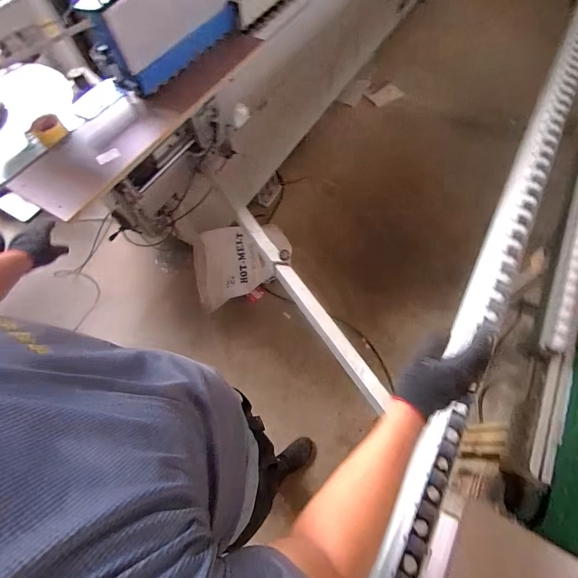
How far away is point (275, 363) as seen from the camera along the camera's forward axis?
63.30 inches

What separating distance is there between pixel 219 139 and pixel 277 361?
1077 millimetres

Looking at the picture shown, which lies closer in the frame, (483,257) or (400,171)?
(483,257)

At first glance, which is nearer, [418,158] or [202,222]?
[202,222]

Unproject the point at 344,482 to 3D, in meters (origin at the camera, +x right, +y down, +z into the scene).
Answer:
(0.072, 0.252, 0.401)

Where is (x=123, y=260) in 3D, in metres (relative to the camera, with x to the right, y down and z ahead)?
(-0.945, -0.160, 1.750)

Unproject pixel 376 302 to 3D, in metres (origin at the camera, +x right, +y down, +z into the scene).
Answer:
(0.472, 0.071, 1.653)

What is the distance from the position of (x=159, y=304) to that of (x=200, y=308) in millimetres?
227

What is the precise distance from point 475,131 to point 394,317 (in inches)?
52.53

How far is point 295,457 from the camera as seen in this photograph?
1306mm

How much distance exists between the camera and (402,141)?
2.163m

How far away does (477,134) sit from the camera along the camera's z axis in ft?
6.211

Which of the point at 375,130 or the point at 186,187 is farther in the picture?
the point at 375,130

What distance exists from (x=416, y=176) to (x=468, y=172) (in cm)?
29.5

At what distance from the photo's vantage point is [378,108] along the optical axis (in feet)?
8.007

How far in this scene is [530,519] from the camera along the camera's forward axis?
0.568 m

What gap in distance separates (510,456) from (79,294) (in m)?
1.843

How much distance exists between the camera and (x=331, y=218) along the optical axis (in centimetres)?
199.6

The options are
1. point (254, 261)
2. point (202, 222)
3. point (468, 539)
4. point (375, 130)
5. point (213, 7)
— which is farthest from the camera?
point (375, 130)

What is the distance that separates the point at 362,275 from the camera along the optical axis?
1761 millimetres

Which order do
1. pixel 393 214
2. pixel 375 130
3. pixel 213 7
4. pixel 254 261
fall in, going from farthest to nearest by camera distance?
pixel 375 130
pixel 393 214
pixel 254 261
pixel 213 7

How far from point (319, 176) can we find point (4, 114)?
1620mm

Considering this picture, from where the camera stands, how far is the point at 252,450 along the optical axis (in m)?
0.544
